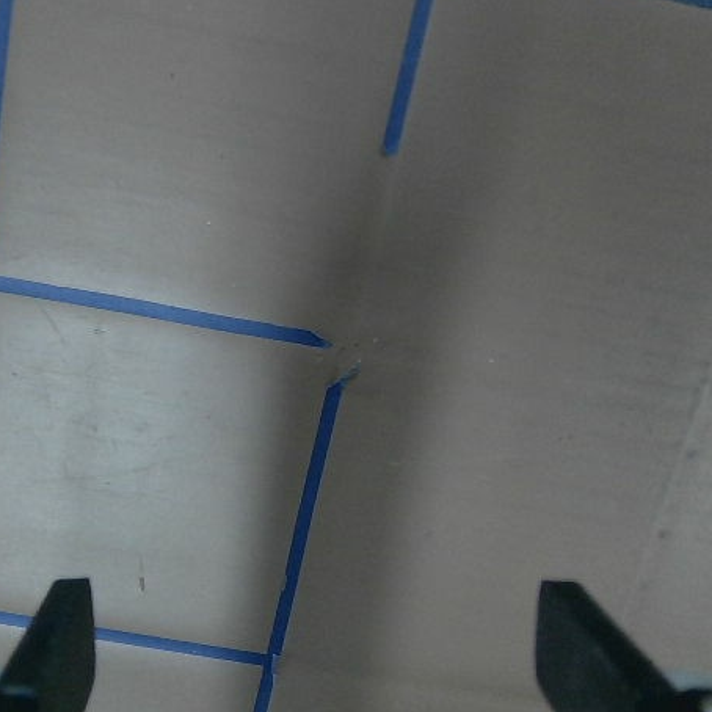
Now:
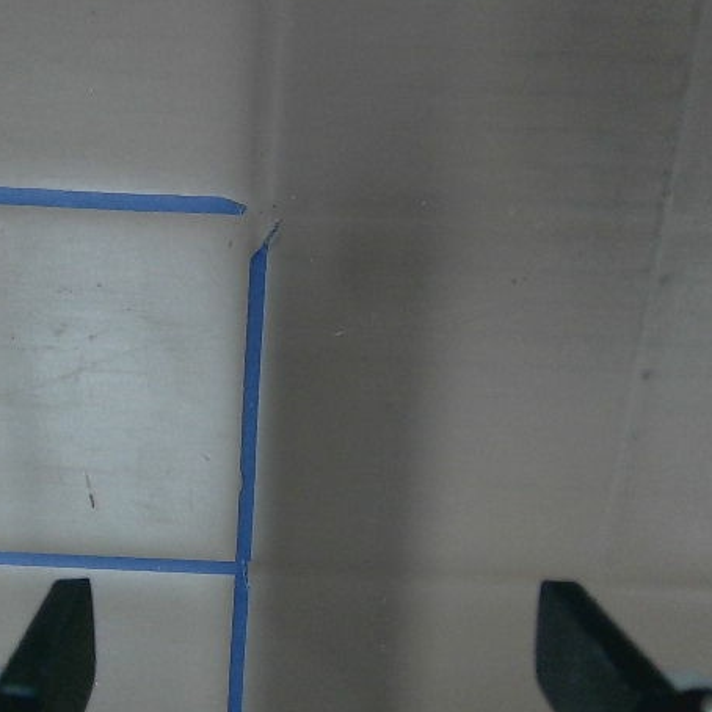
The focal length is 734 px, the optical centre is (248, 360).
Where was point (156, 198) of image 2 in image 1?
[250, 324]
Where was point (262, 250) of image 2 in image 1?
[339, 383]
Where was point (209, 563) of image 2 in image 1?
[241, 653]
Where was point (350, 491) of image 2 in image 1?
[382, 605]
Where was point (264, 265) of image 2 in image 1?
[338, 397]
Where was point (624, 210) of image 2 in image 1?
[666, 391]
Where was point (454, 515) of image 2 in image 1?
[472, 636]
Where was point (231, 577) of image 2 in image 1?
[259, 668]
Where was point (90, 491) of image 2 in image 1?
[141, 575]
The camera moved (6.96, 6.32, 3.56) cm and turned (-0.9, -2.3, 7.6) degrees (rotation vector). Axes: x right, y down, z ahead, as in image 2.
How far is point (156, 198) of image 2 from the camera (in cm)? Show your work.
Match in image 1: (250, 324)
Lens distortion: small
Without the rotation = (250, 324) rotated by (0.9, 2.3, -7.6) degrees = (274, 311)
Shift in x = 274 − 156 = 118 px
Pixels from centre = 274 − 248 = 26 px
Depth = (focal length × move right − pixels from centre × move ahead) / shift = (734 × 6.96 − 26 × 3.56) / 118 = (5108.64 − 92.56) / 118 = 5016.08 / 118 = 42.5 cm
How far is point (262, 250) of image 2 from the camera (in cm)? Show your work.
Match in image 1: (339, 383)
Lens distortion: small
Without the rotation = (339, 383) rotated by (0.9, 2.3, -7.6) degrees = (370, 357)
Shift in x = 370 − 262 = 108 px
Pixels from centre = 370 − 248 = 122 px
Depth = (focal length × move right − pixels from centre × move ahead) / shift = (734 × 6.96 − 122 × 3.56) / 108 = (5108.64 − 434.32) / 108 = 4674.32 / 108 = 43.3 cm
